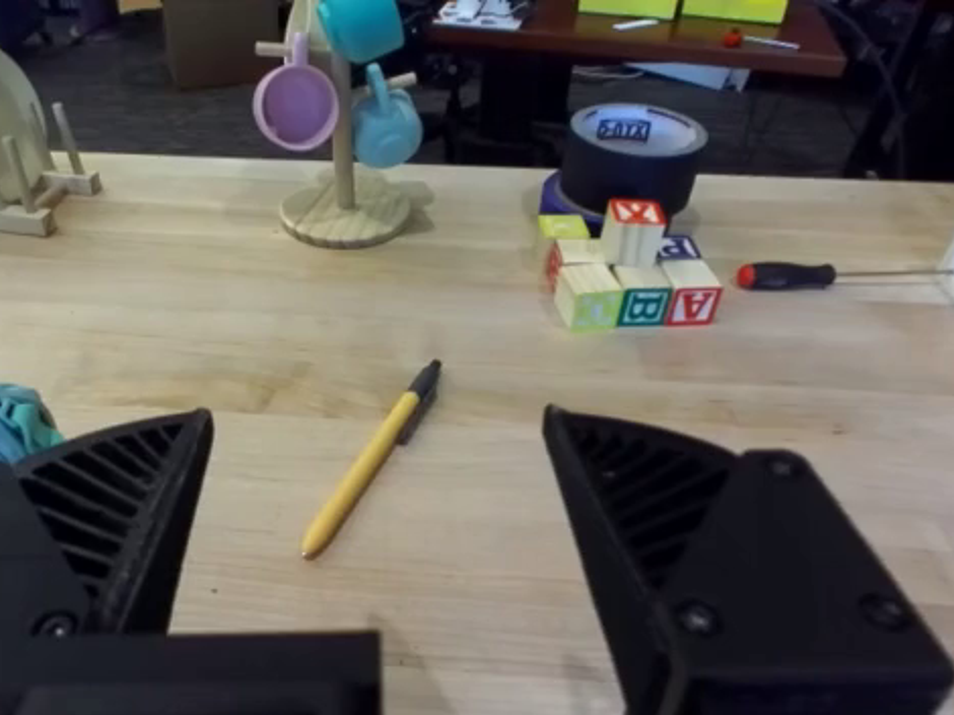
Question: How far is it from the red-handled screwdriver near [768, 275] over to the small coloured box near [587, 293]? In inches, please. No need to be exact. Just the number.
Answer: 6

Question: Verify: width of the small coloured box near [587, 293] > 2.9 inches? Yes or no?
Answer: No

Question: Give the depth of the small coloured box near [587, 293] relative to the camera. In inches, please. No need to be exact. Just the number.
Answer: 17

